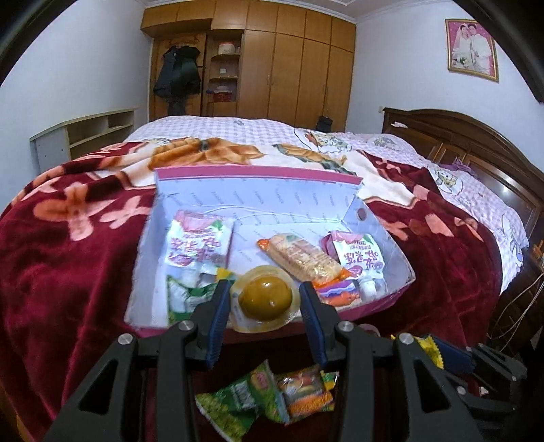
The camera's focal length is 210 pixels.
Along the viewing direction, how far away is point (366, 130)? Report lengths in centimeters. 220.9
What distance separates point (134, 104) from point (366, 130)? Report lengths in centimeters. 310.5
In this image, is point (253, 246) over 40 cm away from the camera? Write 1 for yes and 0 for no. 0
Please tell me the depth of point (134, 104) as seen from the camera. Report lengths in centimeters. 202.7
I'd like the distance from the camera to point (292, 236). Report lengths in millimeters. 248
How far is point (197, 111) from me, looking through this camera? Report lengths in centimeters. 268.9
